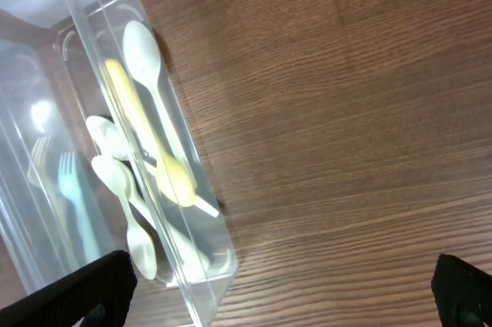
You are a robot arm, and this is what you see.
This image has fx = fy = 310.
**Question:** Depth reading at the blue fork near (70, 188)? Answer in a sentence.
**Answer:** The range from the camera to the blue fork near (70, 188) is 33.9 centimeters.

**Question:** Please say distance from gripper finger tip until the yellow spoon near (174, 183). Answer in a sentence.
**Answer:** The gap from the gripper tips to the yellow spoon near (174, 183) is around 22.3 centimeters.

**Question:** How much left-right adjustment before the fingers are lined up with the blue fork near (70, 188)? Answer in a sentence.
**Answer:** To be in line with the blue fork near (70, 188), the fingertips should slide 23.6 centimeters left.

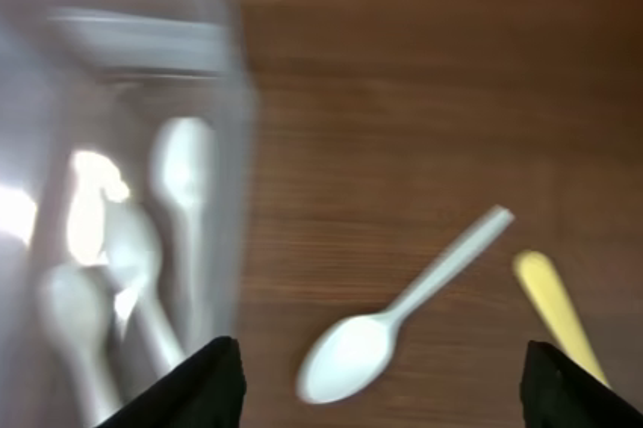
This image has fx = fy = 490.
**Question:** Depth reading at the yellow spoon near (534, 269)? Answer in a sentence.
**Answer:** The range from the camera to the yellow spoon near (534, 269) is 31.5 centimeters.

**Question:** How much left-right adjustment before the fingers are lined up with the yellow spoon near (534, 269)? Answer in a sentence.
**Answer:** To be in line with the yellow spoon near (534, 269), the fingertips should slide 9.7 centimeters right.

